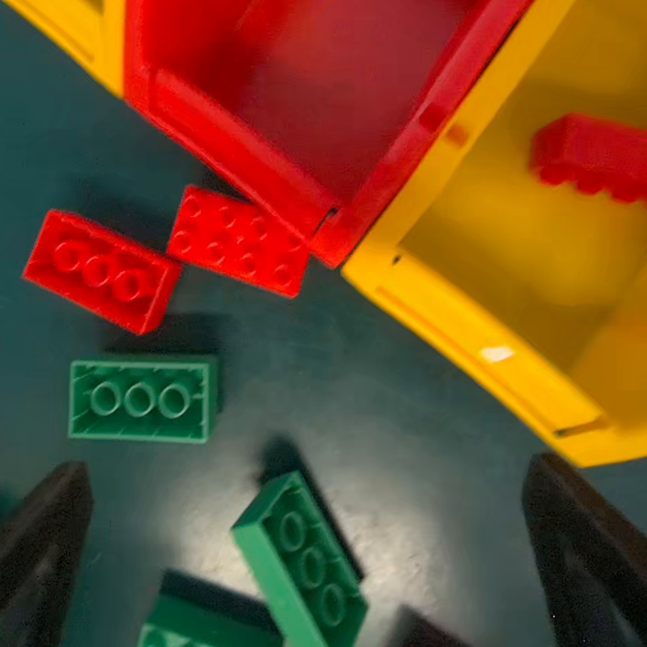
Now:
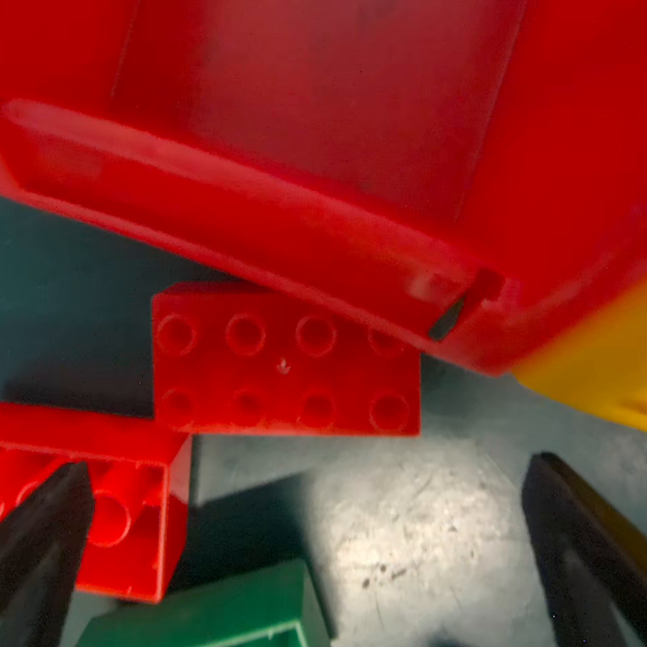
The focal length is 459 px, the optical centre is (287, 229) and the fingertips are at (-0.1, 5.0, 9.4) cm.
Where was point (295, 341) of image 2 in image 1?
[247, 228]
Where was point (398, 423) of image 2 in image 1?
[285, 282]
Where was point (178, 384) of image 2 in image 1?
[185, 231]
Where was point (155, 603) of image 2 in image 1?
[139, 335]
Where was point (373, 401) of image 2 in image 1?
[275, 270]
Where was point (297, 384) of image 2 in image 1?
[241, 250]
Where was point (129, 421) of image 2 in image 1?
[152, 249]
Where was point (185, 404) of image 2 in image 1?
[185, 242]
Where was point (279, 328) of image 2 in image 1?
[242, 220]
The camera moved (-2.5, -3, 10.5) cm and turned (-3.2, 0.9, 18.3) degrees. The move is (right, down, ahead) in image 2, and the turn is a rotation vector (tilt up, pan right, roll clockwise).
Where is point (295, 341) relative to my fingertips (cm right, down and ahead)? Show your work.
Match in image 1: (247, 228)
Lens distortion: small
Without the rotation = (247, 228) rotated by (3.2, -0.9, -18.3) degrees = (237, 217)
Parallax in y = 217 - 341 = -124 px
Pixels from centre = 217 - 229 = -12 px
Depth = (focal length * move down - pixels from centre * move ahead) / parallax = (459 * (-3) - (-12) * 10.5) / (-124) = (-1377 - (-126)) / (-124) = -1251 / (-124) = 10.1 cm
Right of the camera ≈ 0.2 cm
Down from the camera ≈ 2.3 cm
Offset = (right, down, depth) - fingertips = (0.2, 2.3, 10.1) - (-0.1, 5.0, 9.4) = (0.3, -2.7, 0.7) cm
Between the fingers? no
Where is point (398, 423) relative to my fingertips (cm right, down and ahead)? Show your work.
Match in image 1: (285, 282)
Lens distortion: small
Without the rotation = (285, 282) rotated by (3.2, -0.9, -18.3) degrees = (291, 256)
Parallax in y = 256 - 423 = -167 px
Pixels from centre = 256 - 229 = 27 px
Depth = (focal length * move down - pixels from centre * move ahead) / parallax = (459 * (-3) - 27 * 10.5) / (-167) = (-1377 - 283.5) / (-167) = -1660.5 / (-167) = 9.9 cm
Right of the camera ≈ 2.4 cm
Down from the camera ≈ 3.9 cm
Offset = (right, down, depth) - fingertips = (2.4, 3.9, 9.9) - (-0.1, 5.0, 9.4) = (2.5, -1.1, 0.5) cm
Between the fingers? maybe
